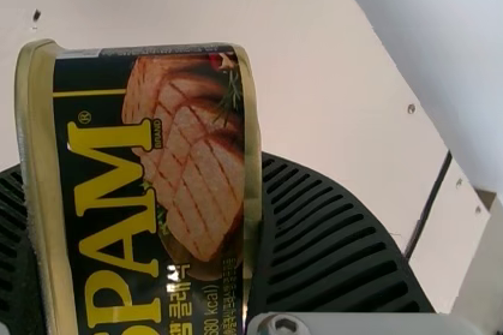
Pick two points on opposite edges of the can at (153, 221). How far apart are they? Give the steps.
Physical span ≈ 4.8 cm
Edges: (31, 237), (261, 208)
Apparent span = √((261 - 31)² + (237 - 208)²) = 232 px
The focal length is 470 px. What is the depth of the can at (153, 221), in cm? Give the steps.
Depth = focal length × physical span / apparent span = 470 × 4.8 / 232 = 9.7 cm
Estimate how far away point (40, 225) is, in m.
0.095
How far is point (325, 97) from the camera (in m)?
0.499
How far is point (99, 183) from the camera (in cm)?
9.5
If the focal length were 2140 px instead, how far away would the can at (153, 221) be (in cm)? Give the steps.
Depth = focal length × physical span / apparent span = 2140 × 4.8 / 232 = 44.3 cm
